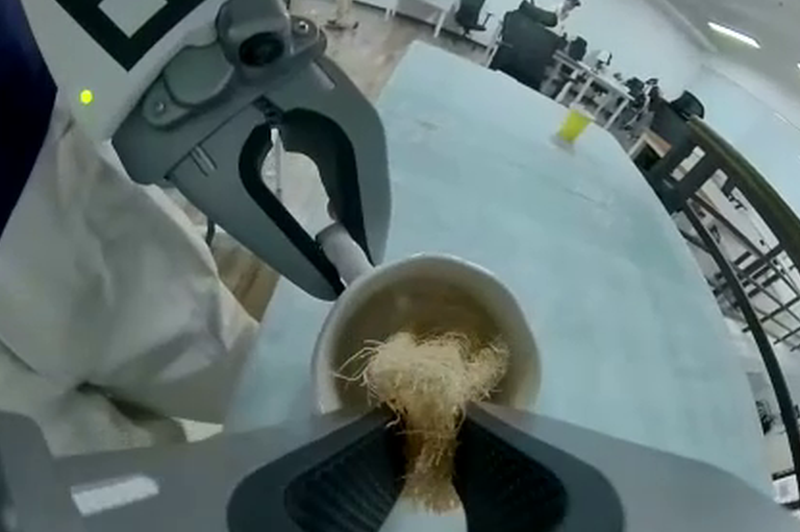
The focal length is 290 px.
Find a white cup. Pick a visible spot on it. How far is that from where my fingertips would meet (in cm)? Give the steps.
Where the fingertips would meet: pixel (415, 403), depth ≈ 10.7 cm
White cup: pixel (425, 292), depth ≈ 12.7 cm
Ahead = object depth - fingertip depth = 12.7 - 10.7 = 2.0 cm
Right of the fingertips ≈ 0.4 cm
Down from the fingertips ≈ -4.1 cm
Distance = √(ahead² + right² + down²) = √(2.0² + 0.4² + (-4.1)²) = 4.6 cm
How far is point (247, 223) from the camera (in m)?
0.109
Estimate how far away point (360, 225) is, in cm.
14.0
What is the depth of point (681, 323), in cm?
38.0
